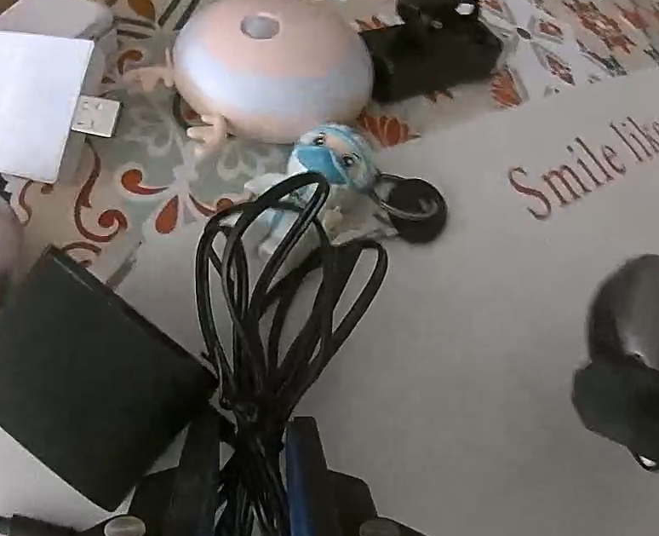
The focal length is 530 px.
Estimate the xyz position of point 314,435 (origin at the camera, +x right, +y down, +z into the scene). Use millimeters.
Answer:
(-3, 36, 109)

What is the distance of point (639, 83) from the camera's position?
0.271 m

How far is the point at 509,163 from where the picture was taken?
0.205 m

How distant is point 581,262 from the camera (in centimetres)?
19.1

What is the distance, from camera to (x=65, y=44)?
14.0 cm

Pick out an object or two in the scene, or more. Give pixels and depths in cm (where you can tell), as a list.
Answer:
- cable [284,302]
- counter [472,337]: 16.5 cm

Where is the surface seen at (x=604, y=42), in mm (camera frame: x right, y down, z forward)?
(183, -146, 283)

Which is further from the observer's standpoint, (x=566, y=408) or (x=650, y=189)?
(x=650, y=189)

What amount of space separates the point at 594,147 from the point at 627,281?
0.137 meters

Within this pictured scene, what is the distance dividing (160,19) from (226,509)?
0.651 feet

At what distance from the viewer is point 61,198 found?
15.6 centimetres

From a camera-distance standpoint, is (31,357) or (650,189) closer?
(31,357)

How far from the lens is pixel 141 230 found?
0.514 ft

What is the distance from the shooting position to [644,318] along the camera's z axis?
0.109m

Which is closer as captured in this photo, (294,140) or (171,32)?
(294,140)

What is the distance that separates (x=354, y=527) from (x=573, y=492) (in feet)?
0.352

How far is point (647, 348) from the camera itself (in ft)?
0.349

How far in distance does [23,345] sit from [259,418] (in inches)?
2.20
